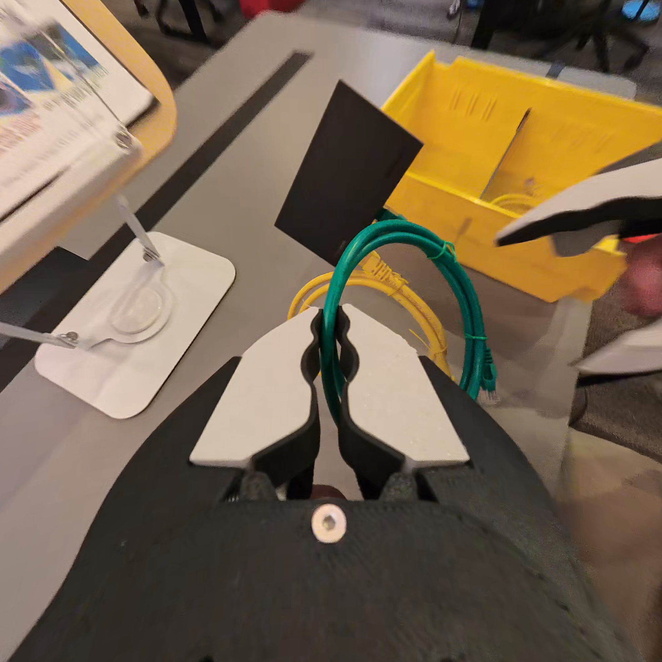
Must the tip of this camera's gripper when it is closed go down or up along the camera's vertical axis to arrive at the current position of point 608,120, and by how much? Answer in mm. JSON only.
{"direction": "up", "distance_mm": 229}

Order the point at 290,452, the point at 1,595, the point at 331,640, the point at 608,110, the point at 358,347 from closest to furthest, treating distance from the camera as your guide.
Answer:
the point at 331,640 < the point at 290,452 < the point at 358,347 < the point at 1,595 < the point at 608,110

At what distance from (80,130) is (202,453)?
0.270 m

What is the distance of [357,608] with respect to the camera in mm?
40

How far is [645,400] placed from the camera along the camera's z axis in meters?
0.932

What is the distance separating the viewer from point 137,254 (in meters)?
0.384

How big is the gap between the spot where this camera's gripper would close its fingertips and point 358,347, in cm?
4.9

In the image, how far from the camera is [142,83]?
22.4 cm

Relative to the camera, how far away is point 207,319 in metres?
0.345

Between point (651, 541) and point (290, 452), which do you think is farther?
point (651, 541)

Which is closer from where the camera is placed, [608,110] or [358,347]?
[358,347]

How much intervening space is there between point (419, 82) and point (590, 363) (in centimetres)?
40.9

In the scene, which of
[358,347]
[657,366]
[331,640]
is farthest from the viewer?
[657,366]

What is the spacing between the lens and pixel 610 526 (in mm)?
265

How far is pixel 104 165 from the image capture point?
0.200m

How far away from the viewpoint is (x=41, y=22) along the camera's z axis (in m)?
0.190

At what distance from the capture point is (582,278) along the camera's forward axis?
0.903 feet

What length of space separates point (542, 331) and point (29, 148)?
483 millimetres

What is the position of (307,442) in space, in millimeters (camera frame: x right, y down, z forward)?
(-6, 28, 70)

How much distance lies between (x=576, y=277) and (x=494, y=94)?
10.30 inches

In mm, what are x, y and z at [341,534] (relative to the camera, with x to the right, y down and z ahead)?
(2, 35, 48)

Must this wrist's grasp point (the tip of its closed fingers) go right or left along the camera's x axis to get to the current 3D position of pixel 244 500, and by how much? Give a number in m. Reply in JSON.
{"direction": "left", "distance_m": 0.018}

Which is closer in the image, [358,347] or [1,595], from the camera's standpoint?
[358,347]

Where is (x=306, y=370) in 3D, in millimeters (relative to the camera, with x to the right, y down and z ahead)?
(-8, 13, 92)

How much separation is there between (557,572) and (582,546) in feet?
1.107

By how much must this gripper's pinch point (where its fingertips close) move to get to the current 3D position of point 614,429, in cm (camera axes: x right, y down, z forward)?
(92.5, 33.2, 76.4)

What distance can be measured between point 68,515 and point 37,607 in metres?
0.070
